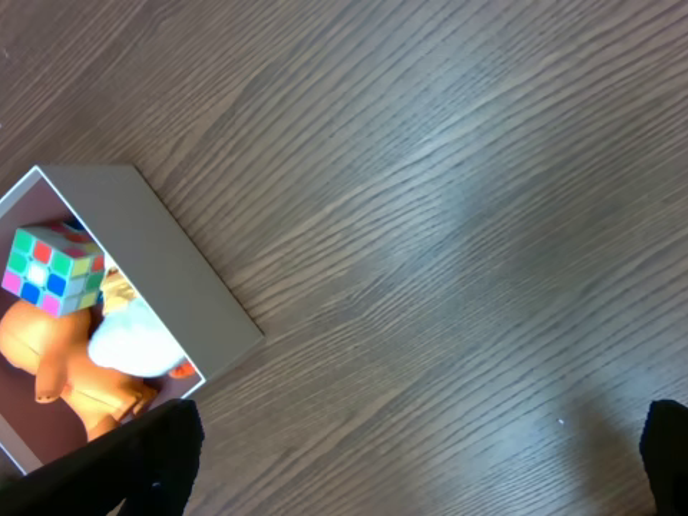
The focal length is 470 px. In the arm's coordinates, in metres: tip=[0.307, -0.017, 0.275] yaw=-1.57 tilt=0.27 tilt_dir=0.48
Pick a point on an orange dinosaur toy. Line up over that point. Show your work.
Orange dinosaur toy: at (40, 338)
Going straight down, the gripper lands at: (461, 232)
Offset right in the picture ≈ -0.349 m
Offset up in the picture ≈ -0.090 m
Picture right, in the arm's axes = (cos(yaw), sin(yaw)) = (cos(-1.57), sin(-1.57)) = (0.001, -1.000)
Picture up, in the arm's axes = (-sin(yaw), cos(yaw)) = (1.000, 0.001)
Move = offset right · picture right + offset up · picture up = -0.349 · (0.001, -1.000) + (-0.090) · (1.000, 0.001) = (-0.090, 0.349) m
Target = tip + move = (0.307, -0.017) + (-0.090, 0.349) = (0.217, 0.332) m
Length of the move = √((-0.090)² + 0.349²) = 0.360 m
Lined up before the move (within 0.02 m)? 0.360 ≥ 0.02, so no
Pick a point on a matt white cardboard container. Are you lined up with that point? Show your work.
Matt white cardboard container: at (105, 194)
Going straight down, the gripper lands at: (461, 232)
Offset right in the picture ≈ -0.271 m
Offset up in the picture ≈ 0.031 m
Picture right, in the arm's axes = (cos(yaw), sin(yaw)) = (cos(-1.57), sin(-1.57)) = (0.001, -1.000)
Picture up, in the arm's axes = (-sin(yaw), cos(yaw)) = (1.000, 0.001)
Move = offset right · picture right + offset up · picture up = -0.271 · (0.001, -1.000) + 0.031 · (1.000, 0.001) = (0.031, 0.271) m
Target = tip + move = (0.307, -0.017) + (0.031, 0.271) = (0.338, 0.254) m
Length of the move = √(0.031² + 0.271²) = 0.273 m
Lined up (within 0.02 m)? 0.273 ≥ 0.02, so no
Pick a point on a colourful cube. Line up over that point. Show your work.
Colourful cube: at (53, 273)
Going straight down, the gripper lands at: (461, 232)
Offset right in the picture ≈ -0.325 m
Offset up in the picture ≈ -0.032 m
Picture right, in the arm's axes = (cos(yaw), sin(yaw)) = (cos(-1.57), sin(-1.57)) = (0.001, -1.000)
Picture up, in the arm's axes = (-sin(yaw), cos(yaw)) = (1.000, 0.001)
Move = offset right · picture right + offset up · picture up = -0.325 · (0.001, -1.000) + (-0.032) · (1.000, 0.001) = (-0.032, 0.325) m
Target = tip + move = (0.307, -0.017) + (-0.032, 0.325) = (0.275, 0.308) m
Length of the move = √((-0.032)² + 0.325²) = 0.327 m
Lined up before the move (within 0.02 m)? 0.327 ≥ 0.02, so no
